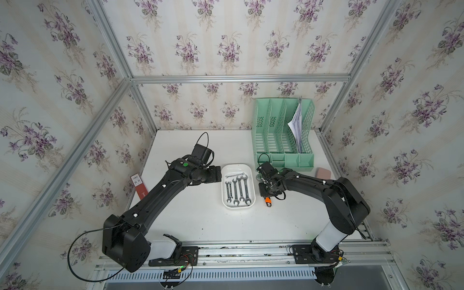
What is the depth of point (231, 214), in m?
0.86
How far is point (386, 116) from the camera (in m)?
0.79
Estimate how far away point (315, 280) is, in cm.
69.9
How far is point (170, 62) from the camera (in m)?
0.92
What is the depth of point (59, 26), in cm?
58.7
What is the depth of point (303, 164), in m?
1.04
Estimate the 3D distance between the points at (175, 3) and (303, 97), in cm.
81.7
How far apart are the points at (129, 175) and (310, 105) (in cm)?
110.2
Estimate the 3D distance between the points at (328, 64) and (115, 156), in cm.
119.5
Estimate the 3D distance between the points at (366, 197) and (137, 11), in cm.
138.6
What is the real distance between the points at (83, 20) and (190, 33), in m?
0.41
